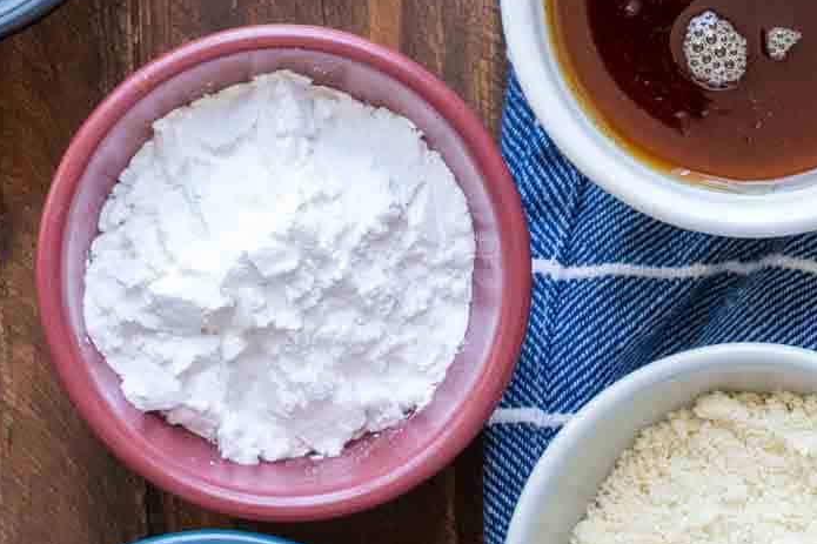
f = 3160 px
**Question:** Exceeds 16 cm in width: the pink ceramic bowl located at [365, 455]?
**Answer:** No.

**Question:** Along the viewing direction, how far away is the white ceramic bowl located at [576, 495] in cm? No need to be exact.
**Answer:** Close to 71 cm.

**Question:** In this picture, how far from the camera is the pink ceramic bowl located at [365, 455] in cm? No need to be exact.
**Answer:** Looks like 71 cm.

